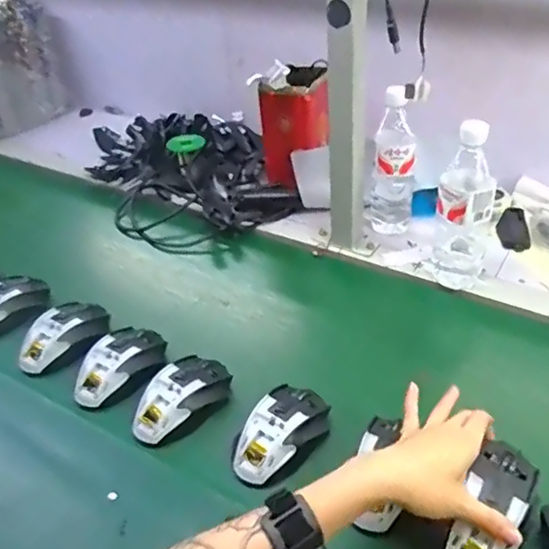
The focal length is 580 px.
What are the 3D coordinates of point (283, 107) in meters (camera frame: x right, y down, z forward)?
(0.015, -0.273, 0.934)

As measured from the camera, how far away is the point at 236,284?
0.870 meters

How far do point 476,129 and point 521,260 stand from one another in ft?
0.840

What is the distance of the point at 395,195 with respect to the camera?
0.832 metres

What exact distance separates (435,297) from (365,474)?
1.476 feet

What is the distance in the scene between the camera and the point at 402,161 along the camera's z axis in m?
0.815

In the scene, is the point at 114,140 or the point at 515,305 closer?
the point at 515,305

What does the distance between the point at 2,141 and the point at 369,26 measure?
97.2cm

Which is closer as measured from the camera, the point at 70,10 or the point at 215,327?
the point at 215,327

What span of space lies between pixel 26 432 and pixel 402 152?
58.9cm

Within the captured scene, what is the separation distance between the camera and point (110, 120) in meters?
1.422

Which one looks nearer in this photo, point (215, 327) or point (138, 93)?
point (215, 327)

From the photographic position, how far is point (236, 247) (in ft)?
3.004

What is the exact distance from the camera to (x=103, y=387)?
2.187 ft

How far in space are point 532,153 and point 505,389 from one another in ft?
1.227

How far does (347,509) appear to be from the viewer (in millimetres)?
447

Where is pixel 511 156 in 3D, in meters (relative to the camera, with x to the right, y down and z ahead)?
(0.382, -0.191, 0.898)

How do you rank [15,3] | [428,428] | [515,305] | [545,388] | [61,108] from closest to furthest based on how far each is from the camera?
1. [428,428]
2. [515,305]
3. [545,388]
4. [15,3]
5. [61,108]

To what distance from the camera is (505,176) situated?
920 mm

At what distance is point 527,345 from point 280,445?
0.461 m

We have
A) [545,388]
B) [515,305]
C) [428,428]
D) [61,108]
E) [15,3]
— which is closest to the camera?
[428,428]

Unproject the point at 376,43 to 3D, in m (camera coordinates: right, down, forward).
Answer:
(0.129, -0.293, 0.711)

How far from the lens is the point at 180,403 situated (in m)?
0.623
